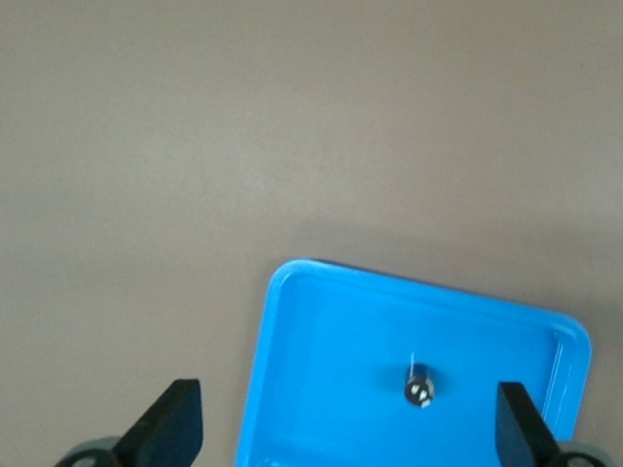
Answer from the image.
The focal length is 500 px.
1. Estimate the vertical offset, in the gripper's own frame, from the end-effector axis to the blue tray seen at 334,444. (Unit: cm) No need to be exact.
22 down
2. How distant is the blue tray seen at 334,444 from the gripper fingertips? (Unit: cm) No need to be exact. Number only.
43
